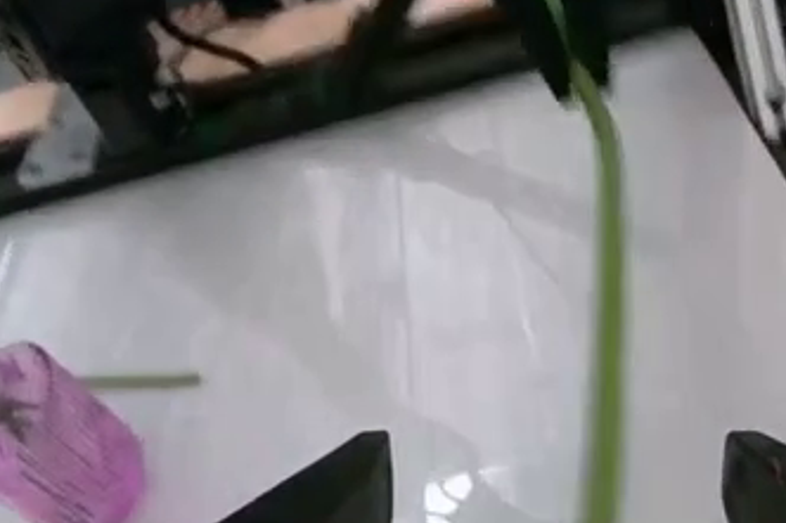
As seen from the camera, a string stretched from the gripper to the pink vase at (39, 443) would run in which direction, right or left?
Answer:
left
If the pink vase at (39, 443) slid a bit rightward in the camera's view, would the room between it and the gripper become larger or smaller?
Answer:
smaller
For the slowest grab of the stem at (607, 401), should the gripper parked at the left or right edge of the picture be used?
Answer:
left
